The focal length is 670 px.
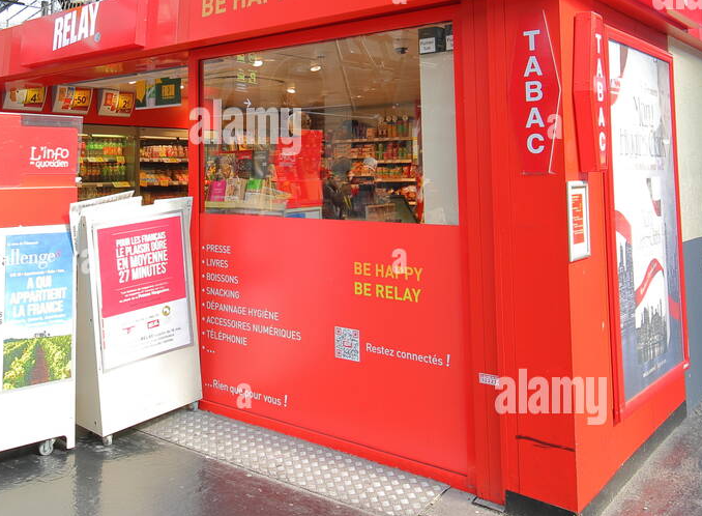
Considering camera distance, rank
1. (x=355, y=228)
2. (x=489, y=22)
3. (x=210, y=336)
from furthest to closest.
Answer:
(x=210, y=336) → (x=355, y=228) → (x=489, y=22)

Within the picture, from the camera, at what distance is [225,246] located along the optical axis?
15.3 feet

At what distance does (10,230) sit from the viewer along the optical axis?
12.1 feet

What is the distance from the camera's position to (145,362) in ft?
14.3

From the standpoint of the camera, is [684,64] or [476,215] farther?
[684,64]

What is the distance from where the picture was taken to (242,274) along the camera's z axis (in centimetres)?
461

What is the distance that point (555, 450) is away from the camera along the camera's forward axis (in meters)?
3.44

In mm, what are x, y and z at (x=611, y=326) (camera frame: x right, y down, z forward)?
(1313, 331, 3793)

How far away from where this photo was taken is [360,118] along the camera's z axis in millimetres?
4142

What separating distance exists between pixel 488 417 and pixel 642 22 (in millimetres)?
2650

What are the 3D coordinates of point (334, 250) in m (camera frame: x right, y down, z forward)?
(-0.12, -0.06, 4.16)

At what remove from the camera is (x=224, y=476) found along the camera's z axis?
3.84 metres

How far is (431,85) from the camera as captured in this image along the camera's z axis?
3801 mm

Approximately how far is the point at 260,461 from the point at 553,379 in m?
1.72

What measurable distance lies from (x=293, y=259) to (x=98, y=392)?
4.85 feet

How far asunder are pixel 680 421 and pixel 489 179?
2.50 metres

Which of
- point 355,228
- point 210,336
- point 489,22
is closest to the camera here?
point 489,22

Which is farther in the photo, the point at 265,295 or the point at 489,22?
the point at 265,295

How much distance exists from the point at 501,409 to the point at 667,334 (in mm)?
1622

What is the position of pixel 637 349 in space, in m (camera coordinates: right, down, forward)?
(1.57, 0.48, 4.15)

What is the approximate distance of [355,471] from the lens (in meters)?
3.98

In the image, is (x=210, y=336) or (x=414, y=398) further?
(x=210, y=336)

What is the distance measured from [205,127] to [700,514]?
3616 mm
